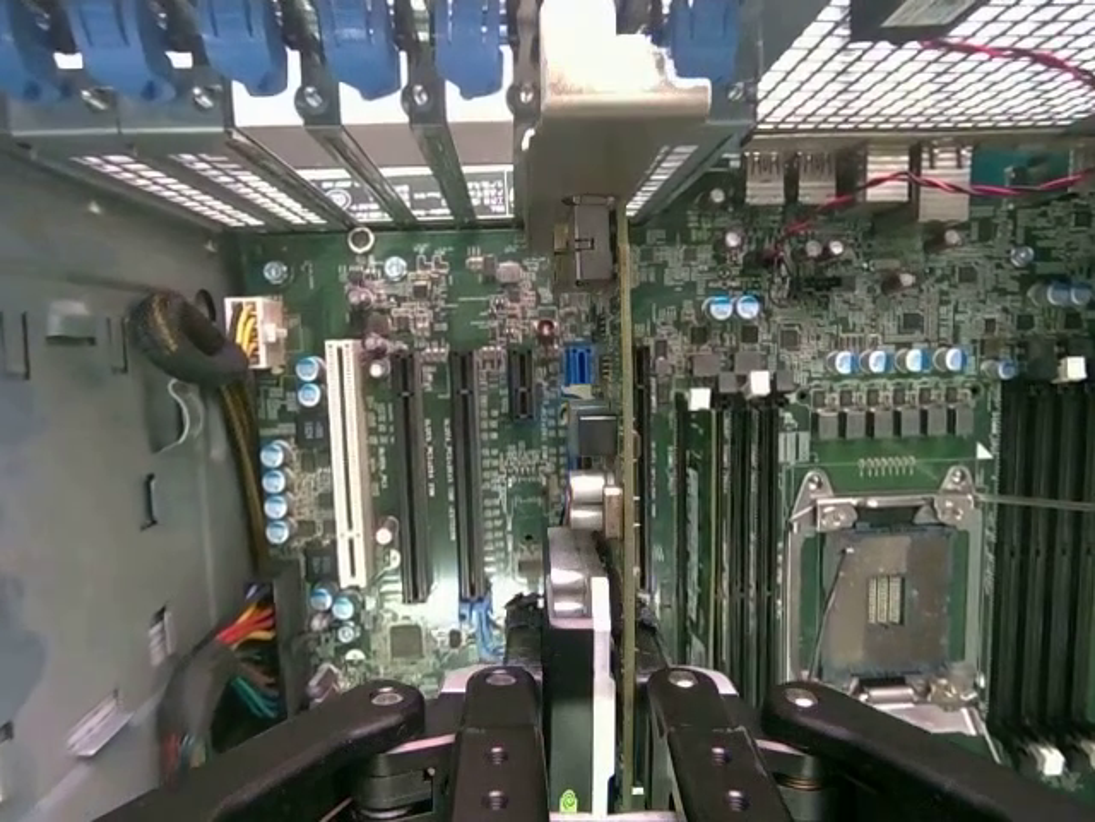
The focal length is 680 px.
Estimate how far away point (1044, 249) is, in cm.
24.7
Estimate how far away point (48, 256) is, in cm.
14.7
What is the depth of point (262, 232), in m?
0.233
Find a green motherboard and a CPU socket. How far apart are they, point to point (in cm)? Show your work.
Green motherboard: pixel (515, 309), depth ≈ 24.0 cm
CPU socket: pixel (881, 591), depth ≈ 25.6 cm
Gap in the image plane ≈ 17.5 cm
Depth gap = 25.6 - 24.0 = 1.6 cm
Straight-line distance = sqrt(gap in the image plane^2 + depth gap^2) = sqrt(17.5^2 + 1.6^2) = 17.6 cm
